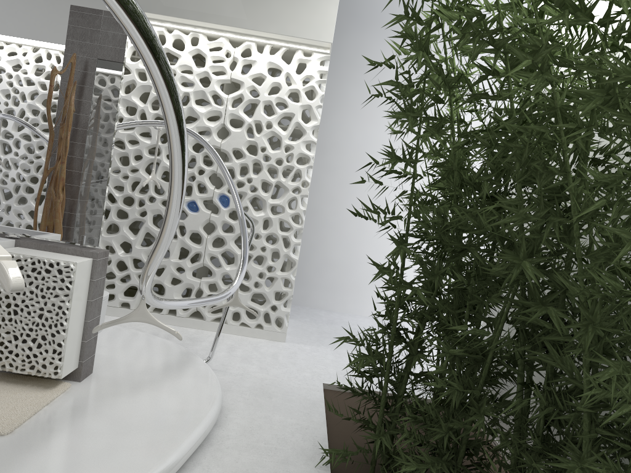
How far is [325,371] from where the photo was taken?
5116mm

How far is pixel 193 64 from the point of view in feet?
18.9

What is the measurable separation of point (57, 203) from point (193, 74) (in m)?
2.70

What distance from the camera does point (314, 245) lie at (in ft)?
26.7

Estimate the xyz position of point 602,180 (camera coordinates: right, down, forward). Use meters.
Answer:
(0.61, -0.12, 1.16)

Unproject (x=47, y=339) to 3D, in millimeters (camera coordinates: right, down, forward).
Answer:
(-1582, 610, 3228)

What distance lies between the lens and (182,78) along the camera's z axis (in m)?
5.77

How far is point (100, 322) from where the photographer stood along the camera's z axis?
4.02 metres

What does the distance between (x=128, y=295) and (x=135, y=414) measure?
3.59m

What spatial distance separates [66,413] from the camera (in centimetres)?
304

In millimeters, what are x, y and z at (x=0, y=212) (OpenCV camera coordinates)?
(-2054, -159, 3569)

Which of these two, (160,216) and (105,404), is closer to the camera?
(105,404)

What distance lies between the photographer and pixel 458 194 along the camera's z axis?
3.13 metres

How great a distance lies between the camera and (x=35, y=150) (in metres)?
3.55

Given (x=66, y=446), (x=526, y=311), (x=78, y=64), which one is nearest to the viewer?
(x=526, y=311)

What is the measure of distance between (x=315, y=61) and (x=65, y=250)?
339cm

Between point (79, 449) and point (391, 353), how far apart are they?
1.73 m

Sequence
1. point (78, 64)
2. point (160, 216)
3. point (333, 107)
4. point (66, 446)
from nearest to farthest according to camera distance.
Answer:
point (66, 446) < point (78, 64) < point (160, 216) < point (333, 107)

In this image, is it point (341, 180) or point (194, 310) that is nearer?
point (194, 310)

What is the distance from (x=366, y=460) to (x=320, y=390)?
50.2 inches

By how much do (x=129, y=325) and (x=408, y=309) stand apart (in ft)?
11.2

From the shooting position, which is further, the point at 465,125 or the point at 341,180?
the point at 341,180

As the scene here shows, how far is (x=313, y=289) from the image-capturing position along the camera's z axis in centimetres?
817
